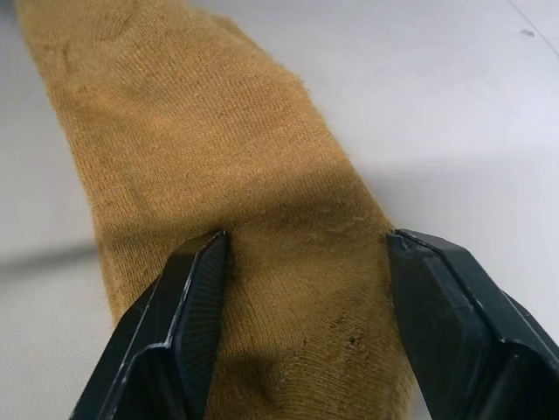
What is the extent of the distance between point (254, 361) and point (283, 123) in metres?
0.07

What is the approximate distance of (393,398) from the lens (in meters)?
0.08

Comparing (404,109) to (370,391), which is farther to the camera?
(404,109)

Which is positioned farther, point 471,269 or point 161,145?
point 161,145

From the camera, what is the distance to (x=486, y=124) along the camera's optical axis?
0.13 metres

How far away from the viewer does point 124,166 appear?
0.329 ft

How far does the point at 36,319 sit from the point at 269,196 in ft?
0.23

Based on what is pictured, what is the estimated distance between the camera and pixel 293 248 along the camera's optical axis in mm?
98

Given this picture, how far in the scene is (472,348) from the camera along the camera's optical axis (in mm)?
60

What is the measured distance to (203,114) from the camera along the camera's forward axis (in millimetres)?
107

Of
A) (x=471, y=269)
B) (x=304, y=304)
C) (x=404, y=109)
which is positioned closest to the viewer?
(x=471, y=269)

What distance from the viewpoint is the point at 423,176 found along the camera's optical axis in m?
0.12

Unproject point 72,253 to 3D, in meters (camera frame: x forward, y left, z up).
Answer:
(0.095, 0.056, -0.012)

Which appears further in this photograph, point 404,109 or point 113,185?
point 404,109

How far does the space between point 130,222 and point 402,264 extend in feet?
0.24

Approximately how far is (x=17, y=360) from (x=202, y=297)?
0.05 metres

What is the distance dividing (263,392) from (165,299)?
3.7cm

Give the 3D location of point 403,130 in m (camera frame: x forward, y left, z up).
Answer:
(0.124, -0.047, 0.029)

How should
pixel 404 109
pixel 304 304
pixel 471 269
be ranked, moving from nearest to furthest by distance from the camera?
pixel 471 269
pixel 304 304
pixel 404 109

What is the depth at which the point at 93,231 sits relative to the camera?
9.7 centimetres

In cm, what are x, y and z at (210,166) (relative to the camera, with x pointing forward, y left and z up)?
(10.3, 1.9, 1.3)

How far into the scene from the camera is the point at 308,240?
9.8cm

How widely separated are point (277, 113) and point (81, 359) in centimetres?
8.6
